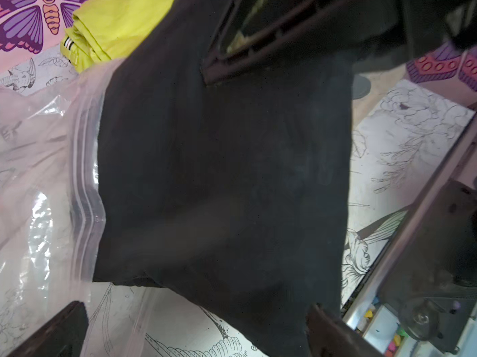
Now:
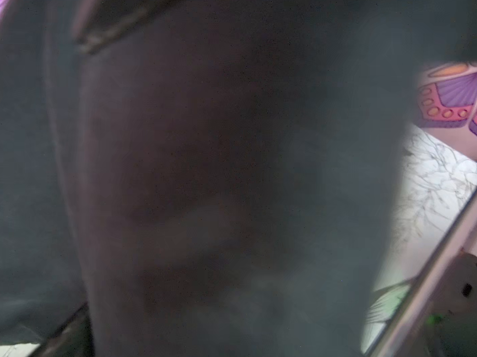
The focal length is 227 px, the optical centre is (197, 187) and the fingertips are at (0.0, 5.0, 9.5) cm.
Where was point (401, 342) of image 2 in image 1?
[400, 251]
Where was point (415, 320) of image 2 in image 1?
[411, 235]
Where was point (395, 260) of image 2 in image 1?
[395, 194]
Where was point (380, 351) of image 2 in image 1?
[384, 260]
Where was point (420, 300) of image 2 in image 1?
[415, 221]
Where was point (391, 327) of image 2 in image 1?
[393, 243]
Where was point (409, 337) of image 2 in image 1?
[406, 247]
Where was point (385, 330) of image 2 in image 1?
[388, 245]
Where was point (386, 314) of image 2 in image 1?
[389, 233]
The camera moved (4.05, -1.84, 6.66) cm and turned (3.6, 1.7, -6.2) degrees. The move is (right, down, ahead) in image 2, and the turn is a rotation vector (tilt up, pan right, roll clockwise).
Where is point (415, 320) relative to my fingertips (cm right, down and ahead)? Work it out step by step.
Same point in image 1: (411, 235)
Lens distortion: small, but non-square pixels can throw off triangulation
Depth ≈ 21.7 cm
Right of the camera ≈ 21.1 cm
Down from the camera ≈ 11.9 cm
Offset = (right, down, depth) - fingertips = (21.1, 11.9, 21.7) - (0.0, 5.0, 9.5) = (21.1, 6.9, 12.2) cm
Between the fingers? no
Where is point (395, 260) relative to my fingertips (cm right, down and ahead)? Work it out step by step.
Same point in image 1: (395, 194)
Lens distortion: small, but non-square pixels can throw off triangulation
Depth ≈ 24.8 cm
Right of the camera ≈ 21.8 cm
Down from the camera ≈ 7.5 cm
Offset = (right, down, depth) - fingertips = (21.8, 7.5, 24.8) - (0.0, 5.0, 9.5) = (21.8, 2.5, 15.3) cm
Between the fingers? no
